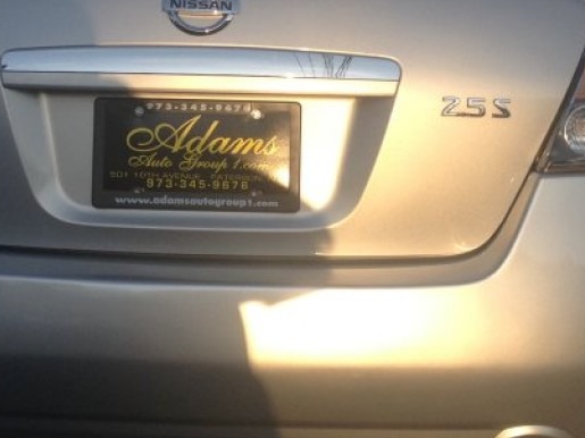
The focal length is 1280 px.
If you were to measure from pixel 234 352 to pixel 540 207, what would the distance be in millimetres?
624

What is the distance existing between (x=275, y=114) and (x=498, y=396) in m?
0.65

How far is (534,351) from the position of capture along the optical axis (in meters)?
2.37

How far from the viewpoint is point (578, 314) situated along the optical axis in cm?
239

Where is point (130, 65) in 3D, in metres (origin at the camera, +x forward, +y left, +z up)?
(2.29, 0.29, 0.28)

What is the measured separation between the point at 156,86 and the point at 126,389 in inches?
21.9

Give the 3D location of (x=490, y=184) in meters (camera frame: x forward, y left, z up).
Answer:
(2.40, -0.36, 0.06)

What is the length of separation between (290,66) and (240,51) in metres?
0.09

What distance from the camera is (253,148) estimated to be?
234 centimetres

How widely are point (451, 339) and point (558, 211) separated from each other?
12.3 inches

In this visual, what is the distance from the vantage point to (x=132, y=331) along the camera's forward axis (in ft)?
7.53

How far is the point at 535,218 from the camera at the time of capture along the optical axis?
2.39 metres

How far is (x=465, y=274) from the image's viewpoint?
2376mm

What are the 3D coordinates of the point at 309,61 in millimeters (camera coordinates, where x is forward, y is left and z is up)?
(2309, -31, 285)

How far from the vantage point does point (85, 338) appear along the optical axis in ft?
7.53

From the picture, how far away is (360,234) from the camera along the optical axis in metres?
2.38

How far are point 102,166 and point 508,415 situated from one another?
0.88m

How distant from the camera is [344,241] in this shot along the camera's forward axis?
237 centimetres
